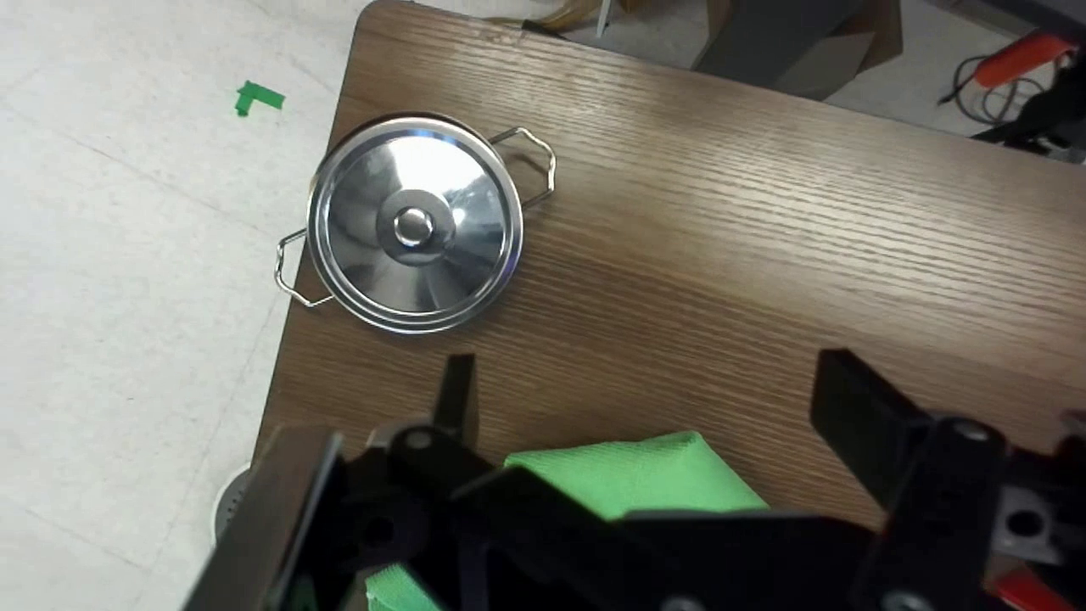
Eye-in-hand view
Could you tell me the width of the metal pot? 10.7 cm
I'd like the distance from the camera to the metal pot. 30.7 cm
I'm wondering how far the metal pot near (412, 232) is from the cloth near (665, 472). 17.3 cm
